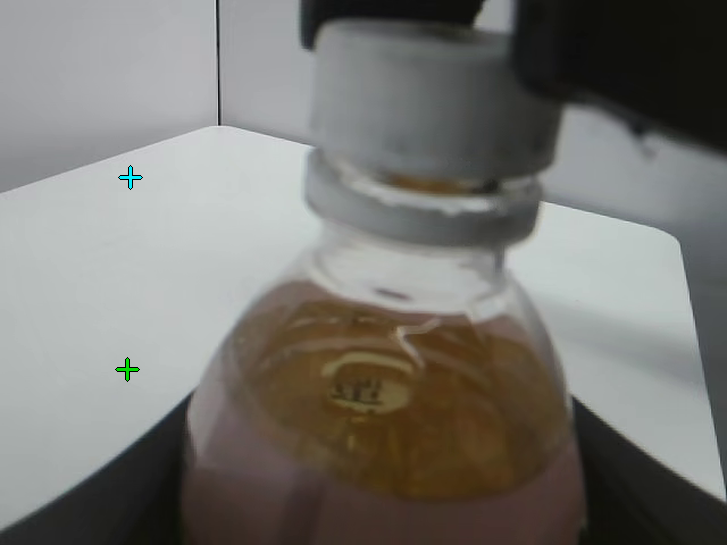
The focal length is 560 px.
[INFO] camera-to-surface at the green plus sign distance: 13 inches
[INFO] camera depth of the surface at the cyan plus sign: 22 inches
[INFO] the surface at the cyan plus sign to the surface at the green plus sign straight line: 12 inches
